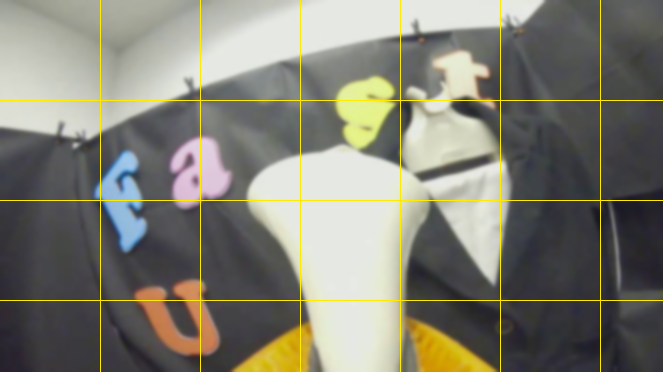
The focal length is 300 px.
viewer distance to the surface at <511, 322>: 10 inches
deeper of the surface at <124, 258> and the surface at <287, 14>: the surface at <287, 14>
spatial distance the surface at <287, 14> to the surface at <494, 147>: 38 inches
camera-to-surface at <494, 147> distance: 14 inches
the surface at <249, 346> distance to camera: 29 inches
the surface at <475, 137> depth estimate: 14 inches
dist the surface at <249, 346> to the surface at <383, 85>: 38 inches
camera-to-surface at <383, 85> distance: 33 inches
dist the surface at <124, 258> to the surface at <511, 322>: 41 inches
